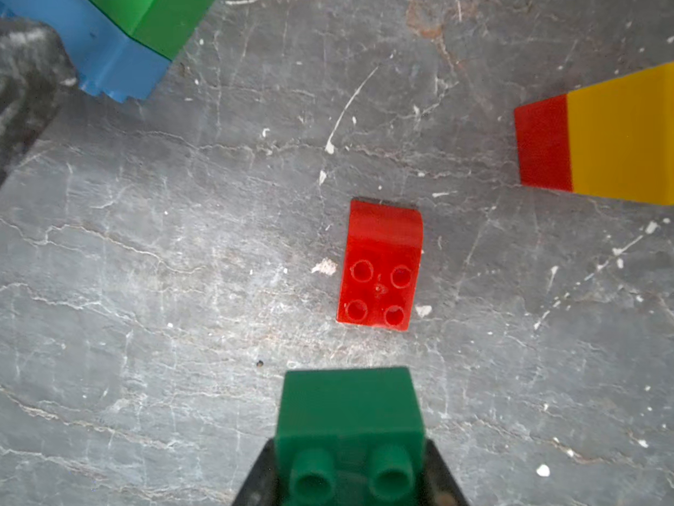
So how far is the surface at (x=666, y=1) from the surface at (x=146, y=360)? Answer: about 11 in
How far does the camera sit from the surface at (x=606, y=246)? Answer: about 7 in
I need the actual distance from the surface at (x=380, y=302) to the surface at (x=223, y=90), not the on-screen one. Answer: about 4 in
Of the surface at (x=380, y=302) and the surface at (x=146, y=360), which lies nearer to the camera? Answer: the surface at (x=380, y=302)
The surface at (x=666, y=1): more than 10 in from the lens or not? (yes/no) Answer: no
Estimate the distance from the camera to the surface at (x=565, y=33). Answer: about 6 in
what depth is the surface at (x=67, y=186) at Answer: about 7 in
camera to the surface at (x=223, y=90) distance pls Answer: about 6 in
